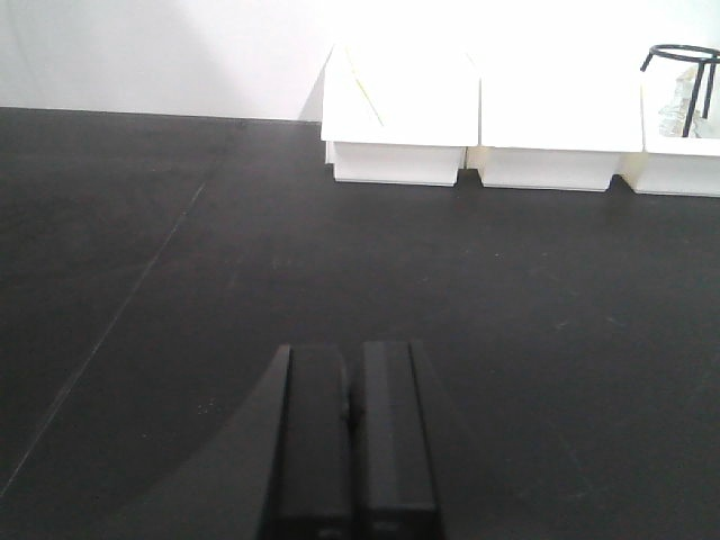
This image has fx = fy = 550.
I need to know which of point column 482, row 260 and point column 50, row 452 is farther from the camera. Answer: Point column 482, row 260
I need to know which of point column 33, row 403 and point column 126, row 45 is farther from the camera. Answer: Point column 126, row 45
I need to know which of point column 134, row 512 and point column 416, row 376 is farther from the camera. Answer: Point column 416, row 376
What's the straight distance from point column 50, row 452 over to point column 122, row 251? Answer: 20.5 centimetres
